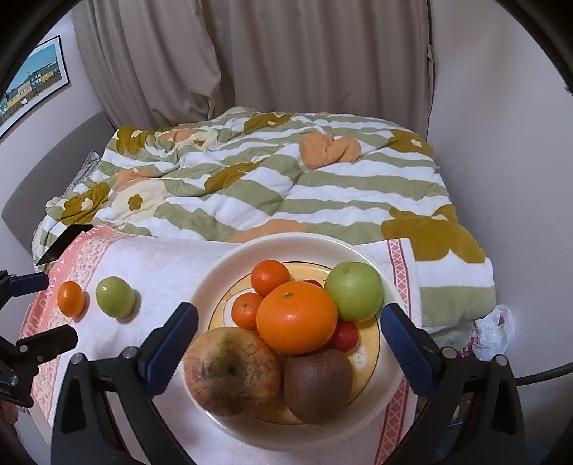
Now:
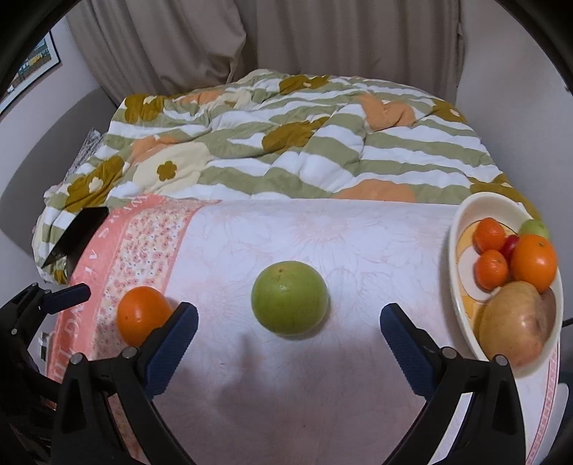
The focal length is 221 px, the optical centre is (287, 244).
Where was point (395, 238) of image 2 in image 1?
[192, 273]
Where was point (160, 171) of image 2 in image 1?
[130, 202]
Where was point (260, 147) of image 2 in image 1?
[202, 187]
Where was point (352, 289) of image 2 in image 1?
[152, 302]
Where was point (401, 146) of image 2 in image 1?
[333, 183]
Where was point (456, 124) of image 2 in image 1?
[411, 154]
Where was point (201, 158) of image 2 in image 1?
[160, 194]
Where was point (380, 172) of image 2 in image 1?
[294, 211]
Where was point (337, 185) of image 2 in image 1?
[248, 224]
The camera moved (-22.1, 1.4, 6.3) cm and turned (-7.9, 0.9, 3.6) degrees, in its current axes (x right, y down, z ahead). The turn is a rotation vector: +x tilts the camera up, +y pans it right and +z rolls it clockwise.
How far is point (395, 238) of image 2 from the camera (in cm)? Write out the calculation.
Same point in image 1: (192, 273)
Lens distortion: too large to triangulate
Depth ≈ 18.9 cm
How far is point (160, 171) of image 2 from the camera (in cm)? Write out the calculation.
Same point in image 1: (130, 202)
Lens distortion: too large to triangulate
Depth ≈ 56.0 cm
